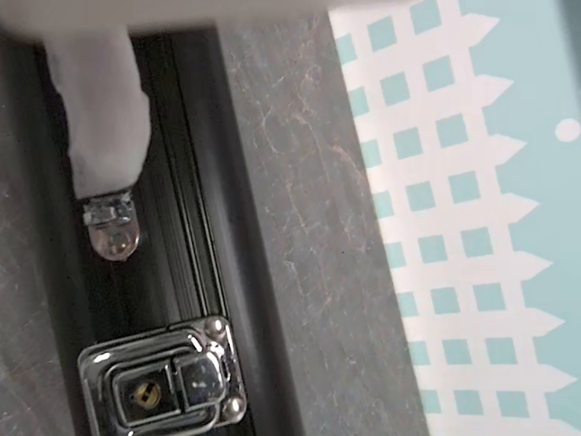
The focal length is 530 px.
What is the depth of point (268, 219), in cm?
45.2
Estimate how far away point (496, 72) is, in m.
0.549
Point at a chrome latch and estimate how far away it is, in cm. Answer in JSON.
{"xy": [161, 383], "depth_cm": 14.2}
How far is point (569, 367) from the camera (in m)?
0.567
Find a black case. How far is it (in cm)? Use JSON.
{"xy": [193, 275], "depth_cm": 14.7}
